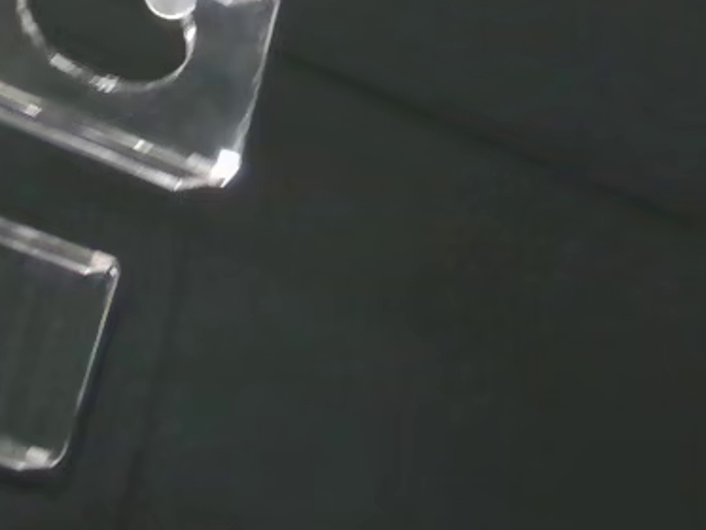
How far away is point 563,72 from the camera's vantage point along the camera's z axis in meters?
0.695

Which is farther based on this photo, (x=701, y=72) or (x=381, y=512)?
(x=701, y=72)

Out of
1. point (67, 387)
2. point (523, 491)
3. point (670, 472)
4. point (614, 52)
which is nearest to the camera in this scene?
point (67, 387)

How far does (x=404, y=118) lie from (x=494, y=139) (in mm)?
57

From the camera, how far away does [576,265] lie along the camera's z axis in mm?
618

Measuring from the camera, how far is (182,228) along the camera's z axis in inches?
20.26

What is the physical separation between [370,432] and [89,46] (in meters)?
0.223

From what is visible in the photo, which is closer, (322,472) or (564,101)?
(322,472)

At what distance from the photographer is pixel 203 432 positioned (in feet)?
1.539

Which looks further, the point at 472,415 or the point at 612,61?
the point at 612,61

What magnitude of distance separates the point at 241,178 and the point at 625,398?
0.223m

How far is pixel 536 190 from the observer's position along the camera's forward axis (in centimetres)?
63.4

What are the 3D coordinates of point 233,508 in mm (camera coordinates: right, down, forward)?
(-47, 97, 459)

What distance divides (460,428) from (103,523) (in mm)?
175

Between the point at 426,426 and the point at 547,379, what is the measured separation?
8.0 cm

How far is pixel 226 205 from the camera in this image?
53.2 cm

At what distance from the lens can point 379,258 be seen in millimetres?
558

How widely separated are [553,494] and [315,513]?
0.124 metres

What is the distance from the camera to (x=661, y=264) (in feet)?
2.132

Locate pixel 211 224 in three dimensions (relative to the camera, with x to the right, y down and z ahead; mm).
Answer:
(-64, -19, 522)

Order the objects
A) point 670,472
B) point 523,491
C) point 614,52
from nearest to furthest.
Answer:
point 523,491 → point 670,472 → point 614,52

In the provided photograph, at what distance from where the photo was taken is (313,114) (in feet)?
1.921

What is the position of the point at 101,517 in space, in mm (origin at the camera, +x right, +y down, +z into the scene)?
(-94, 95, 432)
